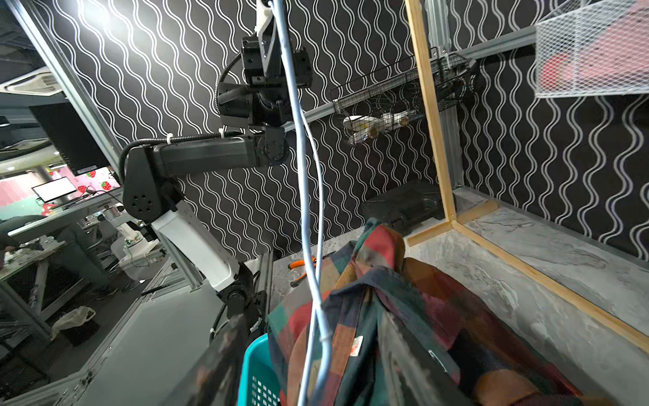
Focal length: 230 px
> Hey, is the long-sleeve shirts at pixel [421, 316] within 9 inches of your fingertips right now? True or false?
true
